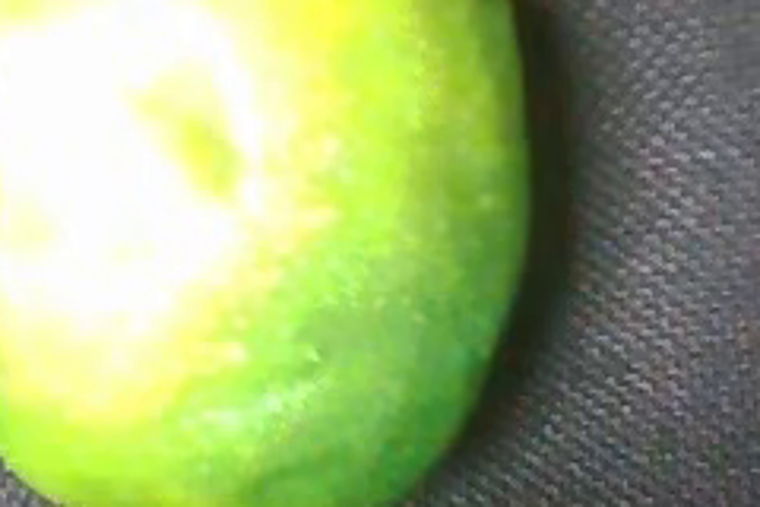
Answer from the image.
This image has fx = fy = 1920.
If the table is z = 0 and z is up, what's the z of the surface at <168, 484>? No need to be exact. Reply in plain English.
It's 5 cm up.

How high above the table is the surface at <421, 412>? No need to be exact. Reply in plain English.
It's 5 cm up.

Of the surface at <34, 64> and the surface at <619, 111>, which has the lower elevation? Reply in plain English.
It's the surface at <619, 111>.

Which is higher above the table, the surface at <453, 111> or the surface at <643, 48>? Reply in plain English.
It's the surface at <453, 111>.

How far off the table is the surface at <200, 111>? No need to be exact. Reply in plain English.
It's 6 cm up.

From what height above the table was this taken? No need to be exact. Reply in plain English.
It's 23 cm up.

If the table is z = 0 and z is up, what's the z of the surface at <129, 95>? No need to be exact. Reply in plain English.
It's 6 cm up.

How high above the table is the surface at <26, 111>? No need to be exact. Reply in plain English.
Its height is 5 cm.

